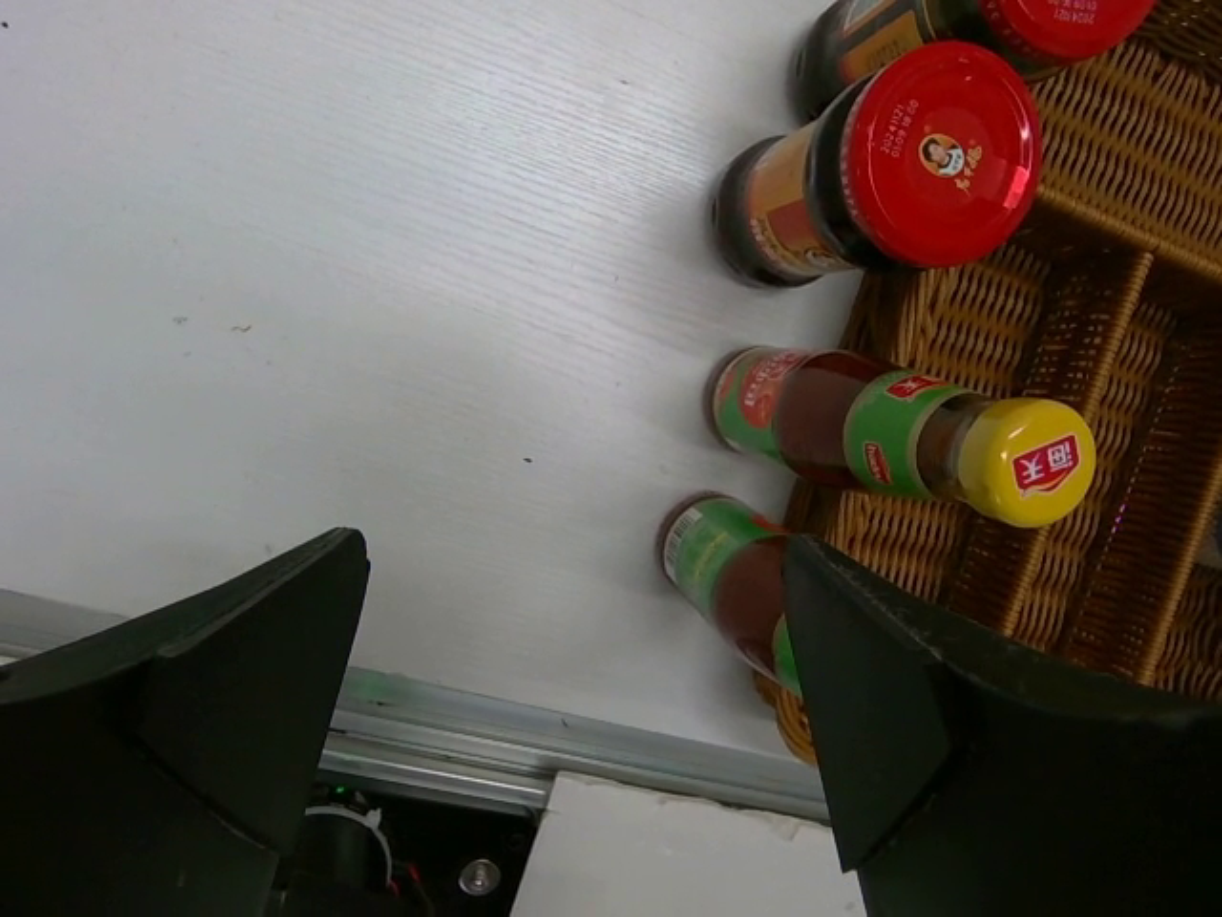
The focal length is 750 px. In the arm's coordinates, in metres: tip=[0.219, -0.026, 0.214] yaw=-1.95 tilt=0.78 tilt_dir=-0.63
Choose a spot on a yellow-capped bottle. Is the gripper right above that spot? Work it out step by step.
Yellow-capped bottle: pixel (842, 419)
Where the gripper would land: (486, 443)
Error right in the image: about 0.106 m
Error up in the image: about 0.018 m
Image right, in the arm's axes = (cos(yaw), sin(yaw)) = (cos(-1.95), sin(-1.95)) = (-0.370, -0.929)
Image up, in the arm's axes = (-sin(yaw), cos(yaw)) = (0.929, -0.370)
Move = error right * image right + error up * image up = 0.106 * (-0.370, -0.929) + 0.018 * (0.929, -0.370) = (-0.022, -0.105) m
New position = tip + move = (0.219, -0.026) + (-0.022, -0.105) = (0.197, -0.131) m
Distance to move = sqrt((-0.022)^2 + (-0.105)^2) = 0.107 m
Lined up (within 0.02 m)? 0.107 >= 0.02, so no
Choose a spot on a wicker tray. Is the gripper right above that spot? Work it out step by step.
Wicker tray: pixel (1093, 314)
Where the gripper would land: (486, 443)
Error right in the image: about 0.285 m
Error up in the image: about 0.060 m
Image right, in the arm's axes = (cos(yaw), sin(yaw)) = (cos(-1.95), sin(-1.95)) = (-0.370, -0.929)
Image up, in the arm's axes = (-sin(yaw), cos(yaw)) = (0.929, -0.370)
Move = error right * image right + error up * image up = 0.285 * (-0.370, -0.929) + 0.060 * (0.929, -0.370) = (-0.050, -0.287) m
New position = tip + move = (0.219, -0.026) + (-0.050, -0.287) = (0.169, -0.313) m
Distance to move = sqrt((-0.050)^2 + (-0.287)^2) = 0.291 m
Lined up (within 0.02 m)? 0.291 >= 0.02, so no
